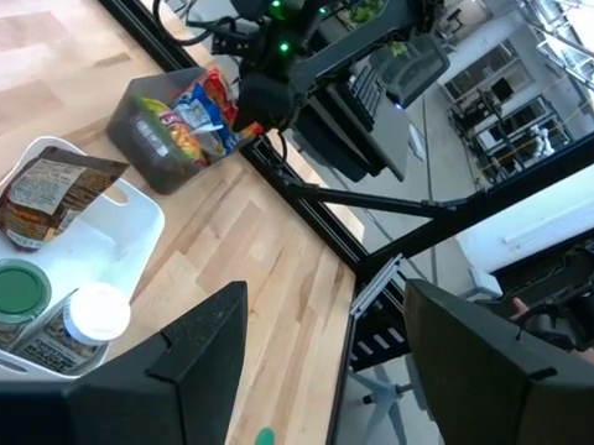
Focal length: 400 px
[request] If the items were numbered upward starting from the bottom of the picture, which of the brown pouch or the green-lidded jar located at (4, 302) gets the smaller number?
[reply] the green-lidded jar
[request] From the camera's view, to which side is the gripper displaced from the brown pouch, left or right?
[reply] right
